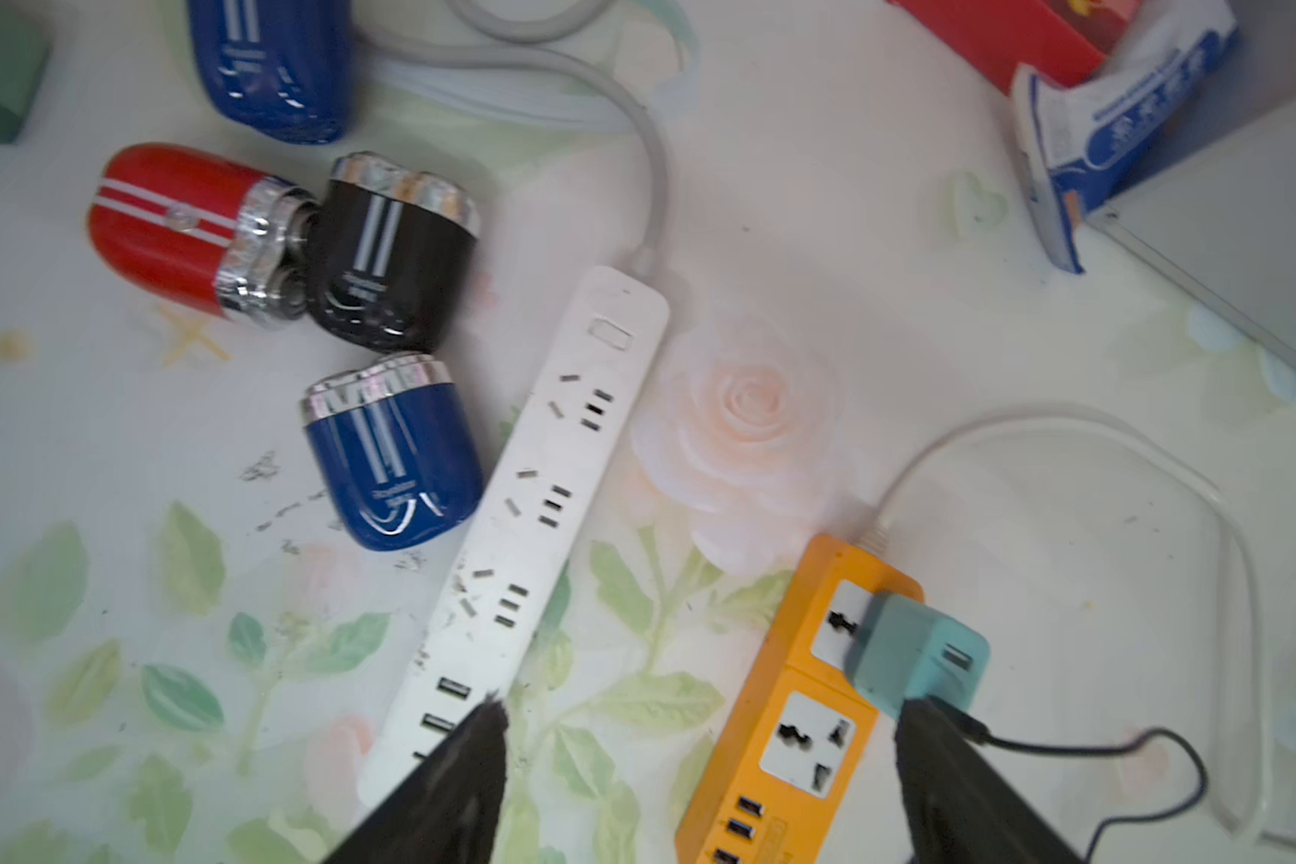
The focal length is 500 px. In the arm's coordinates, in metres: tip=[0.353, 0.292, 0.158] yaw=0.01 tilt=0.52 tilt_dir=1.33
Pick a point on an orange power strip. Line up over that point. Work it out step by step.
Orange power strip: pixel (730, 766)
Going straight down, the gripper lands at: (660, 559)
Gap right in the picture ≈ 0.030 m
Gap up in the picture ≈ -0.081 m
Picture right, in the arm's axes = (cos(yaw), sin(yaw)) = (cos(0.01), sin(0.01)) = (1.000, 0.010)
Picture up, in the arm's axes = (-sin(yaw), cos(yaw)) = (-0.010, 1.000)
Move = gap right × picture right + gap up × picture up = 0.030 × (1.000, 0.010) + (-0.081) × (-0.010, 1.000) = (0.031, -0.081) m
Target = tip + move = (0.353, 0.292) + (0.031, -0.081) = (0.384, 0.211) m
Length of the move = √(0.031² + (-0.081)²) = 0.087 m
Lined up before moving (within 0.02 m)? 0.087 ≥ 0.02, so no
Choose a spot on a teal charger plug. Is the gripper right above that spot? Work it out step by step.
Teal charger plug: pixel (918, 657)
Going straight down, the gripper lands at: (660, 559)
Gap right in the picture ≈ 0.087 m
Gap up in the picture ≈ -0.020 m
Picture right, in the arm's axes = (cos(yaw), sin(yaw)) = (cos(0.01), sin(0.01)) = (1.000, 0.010)
Picture up, in the arm's axes = (-sin(yaw), cos(yaw)) = (-0.010, 1.000)
Move = gap right × picture right + gap up × picture up = 0.087 × (1.000, 0.010) + (-0.020) × (-0.010, 1.000) = (0.087, -0.019) m
Target = tip + move = (0.353, 0.292) + (0.087, -0.019) = (0.440, 0.273) m
Length of the move = √(0.087² + (-0.019)²) = 0.089 m
Lined up (within 0.02 m)? 0.089 ≥ 0.02, so no
